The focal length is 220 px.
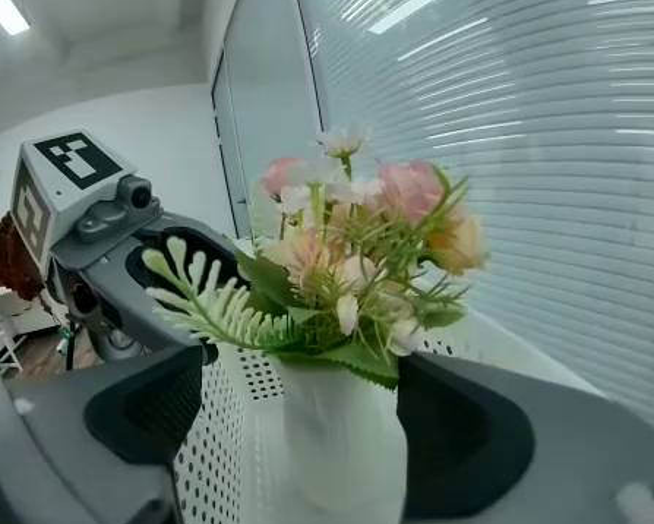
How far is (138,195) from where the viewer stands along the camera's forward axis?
0.125 metres

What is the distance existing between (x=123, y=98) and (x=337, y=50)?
2.679 m

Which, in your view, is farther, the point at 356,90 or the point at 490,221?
the point at 356,90

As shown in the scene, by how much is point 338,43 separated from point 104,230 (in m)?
0.700

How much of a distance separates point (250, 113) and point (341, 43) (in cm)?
84.6

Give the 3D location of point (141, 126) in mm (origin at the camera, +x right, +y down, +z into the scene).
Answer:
(-1955, -1434, 1621)

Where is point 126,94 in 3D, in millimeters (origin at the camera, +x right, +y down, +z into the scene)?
(-2135, -1808, 1429)

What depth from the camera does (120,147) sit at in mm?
1571

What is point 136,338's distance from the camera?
90 mm

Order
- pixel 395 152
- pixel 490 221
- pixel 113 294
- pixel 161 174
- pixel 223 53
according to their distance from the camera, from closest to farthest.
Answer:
pixel 113 294 → pixel 490 221 → pixel 395 152 → pixel 223 53 → pixel 161 174

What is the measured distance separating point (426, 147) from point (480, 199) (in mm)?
150

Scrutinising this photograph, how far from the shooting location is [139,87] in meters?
1.478

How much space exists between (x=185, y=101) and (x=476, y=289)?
2.909 m

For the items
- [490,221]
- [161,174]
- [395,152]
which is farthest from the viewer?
[161,174]

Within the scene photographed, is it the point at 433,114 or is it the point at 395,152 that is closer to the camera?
the point at 433,114

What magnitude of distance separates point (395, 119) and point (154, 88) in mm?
2794

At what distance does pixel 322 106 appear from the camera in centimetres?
59.2

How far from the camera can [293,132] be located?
2.520 feet

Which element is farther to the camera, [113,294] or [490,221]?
[490,221]

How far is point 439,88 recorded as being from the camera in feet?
1.076

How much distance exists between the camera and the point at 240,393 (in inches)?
11.81

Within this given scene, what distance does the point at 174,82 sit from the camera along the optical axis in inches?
64.99

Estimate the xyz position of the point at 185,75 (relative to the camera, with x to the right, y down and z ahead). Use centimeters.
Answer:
(-154.3, -208.5, 167.6)
